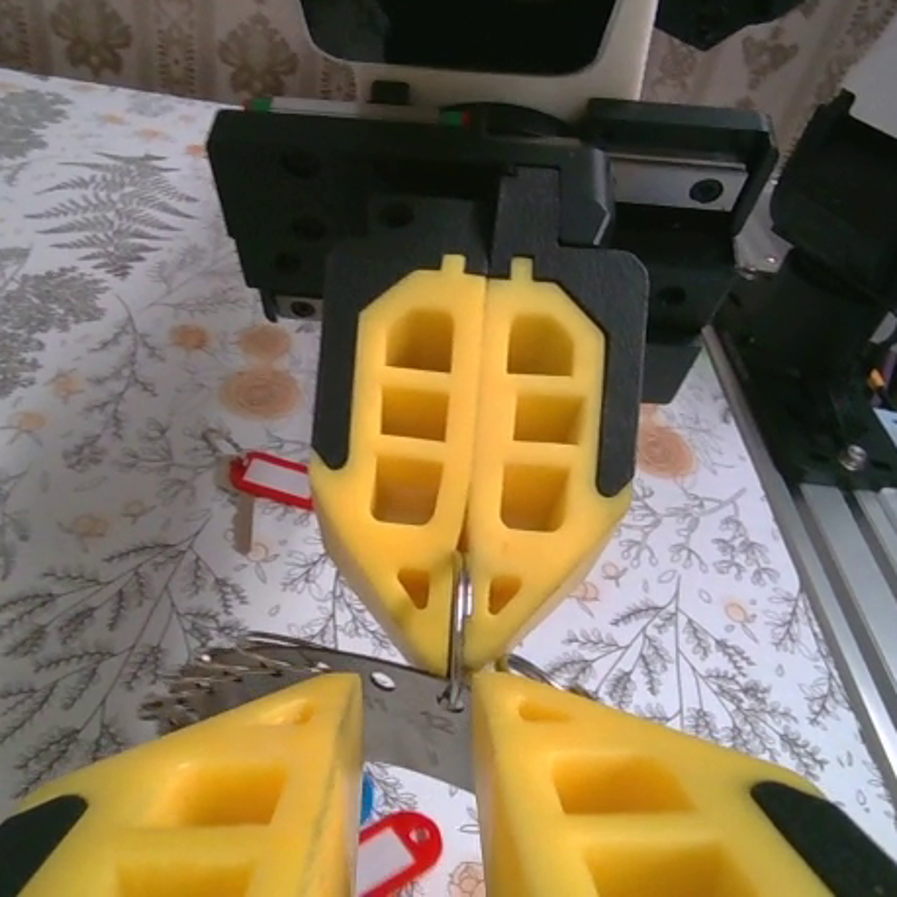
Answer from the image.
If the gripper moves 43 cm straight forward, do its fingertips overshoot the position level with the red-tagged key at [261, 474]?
yes
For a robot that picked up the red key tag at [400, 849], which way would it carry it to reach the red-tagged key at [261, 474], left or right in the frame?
left
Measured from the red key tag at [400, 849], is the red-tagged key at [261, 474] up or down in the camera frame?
up
